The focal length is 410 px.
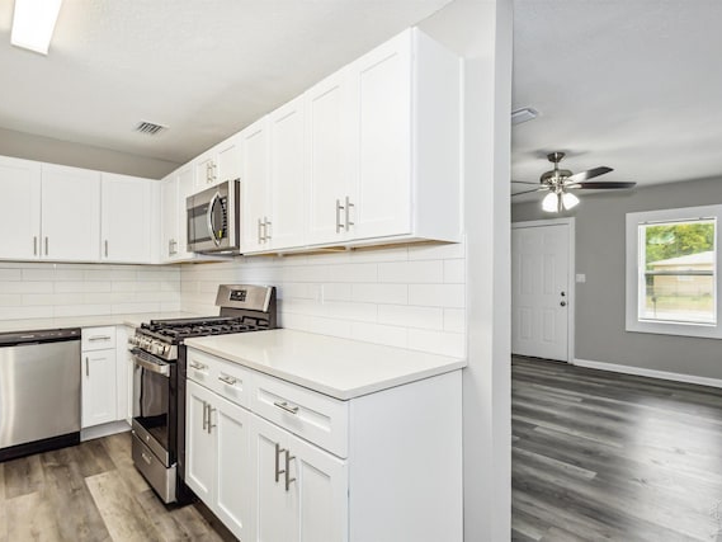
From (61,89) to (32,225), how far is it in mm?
1132

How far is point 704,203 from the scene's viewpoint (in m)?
4.57

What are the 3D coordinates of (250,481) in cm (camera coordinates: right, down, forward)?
(-46, 89, 174)

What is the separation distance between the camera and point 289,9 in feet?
6.19

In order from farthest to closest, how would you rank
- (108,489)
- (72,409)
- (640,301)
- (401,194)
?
(640,301), (72,409), (108,489), (401,194)

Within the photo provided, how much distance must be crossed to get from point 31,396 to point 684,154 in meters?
5.77

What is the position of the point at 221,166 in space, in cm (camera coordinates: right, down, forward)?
(-94, -70, 279)

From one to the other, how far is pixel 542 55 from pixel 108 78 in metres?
2.53

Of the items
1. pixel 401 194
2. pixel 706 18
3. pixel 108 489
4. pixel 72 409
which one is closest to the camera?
pixel 401 194

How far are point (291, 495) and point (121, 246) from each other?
117 inches

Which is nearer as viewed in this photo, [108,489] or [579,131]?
[108,489]

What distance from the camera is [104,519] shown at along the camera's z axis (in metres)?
2.16

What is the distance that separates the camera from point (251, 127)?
8.02 ft

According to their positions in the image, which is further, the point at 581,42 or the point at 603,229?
the point at 603,229

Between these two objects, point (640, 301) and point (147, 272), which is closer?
point (147, 272)

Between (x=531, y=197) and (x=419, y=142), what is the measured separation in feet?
15.8

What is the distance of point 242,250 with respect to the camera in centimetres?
256

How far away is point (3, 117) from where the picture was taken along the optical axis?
311 centimetres

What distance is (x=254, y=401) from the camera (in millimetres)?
1734

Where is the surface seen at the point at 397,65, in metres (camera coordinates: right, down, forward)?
(0.14, -0.80, 1.58)

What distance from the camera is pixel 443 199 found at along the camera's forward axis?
5.44 ft

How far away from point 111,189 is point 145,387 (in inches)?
73.8

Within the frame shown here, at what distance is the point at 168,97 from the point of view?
2.76 m
